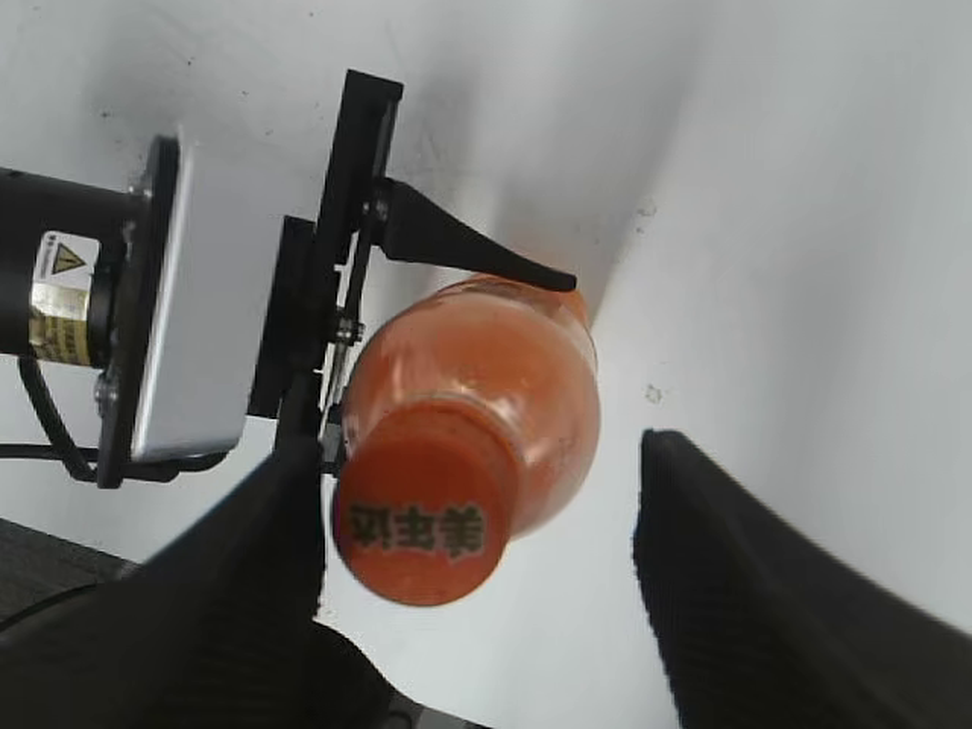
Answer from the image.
- If the orange cap located at (427, 489) were moved slightly leftward in the frame, would it get farther from the label located at (66, 261) in the image?
1) no
2) yes
- 1
- Which of the label located at (66, 261) or the orange cap located at (427, 489) does not have the other one to its left, from the camera's view?
1) the orange cap
2) the label
- 2
- If two balls were rolled at equal speed straight from the camera, one to the label located at (66, 261) and one to the orange cap located at (427, 489), which object would be hit later, the label located at (66, 261) or the orange cap located at (427, 489)?
1) the label
2) the orange cap
- 1
